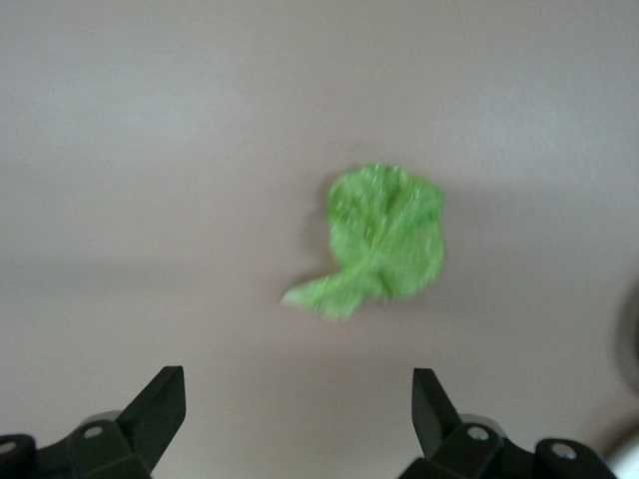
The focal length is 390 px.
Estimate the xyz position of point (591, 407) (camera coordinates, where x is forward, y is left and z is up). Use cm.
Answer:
(43.2, -30.3, -18.5)

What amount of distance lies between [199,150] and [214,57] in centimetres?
7.7

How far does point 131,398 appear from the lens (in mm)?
385

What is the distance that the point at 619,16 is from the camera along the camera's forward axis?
0.34 metres

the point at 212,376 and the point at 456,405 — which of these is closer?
the point at 212,376

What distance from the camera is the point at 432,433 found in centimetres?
12.2

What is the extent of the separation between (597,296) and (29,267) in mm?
556

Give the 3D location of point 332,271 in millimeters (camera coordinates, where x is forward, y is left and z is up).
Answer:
(372, -10, -27)

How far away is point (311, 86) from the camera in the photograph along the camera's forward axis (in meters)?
0.33

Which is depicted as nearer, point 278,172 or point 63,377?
point 278,172

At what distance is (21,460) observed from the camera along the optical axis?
0.10m

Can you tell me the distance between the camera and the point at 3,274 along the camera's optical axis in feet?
1.14

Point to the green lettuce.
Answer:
(384, 240)

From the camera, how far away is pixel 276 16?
0.32 meters

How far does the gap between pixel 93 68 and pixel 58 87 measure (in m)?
0.03

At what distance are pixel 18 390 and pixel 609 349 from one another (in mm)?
610

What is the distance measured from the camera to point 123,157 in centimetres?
33.1
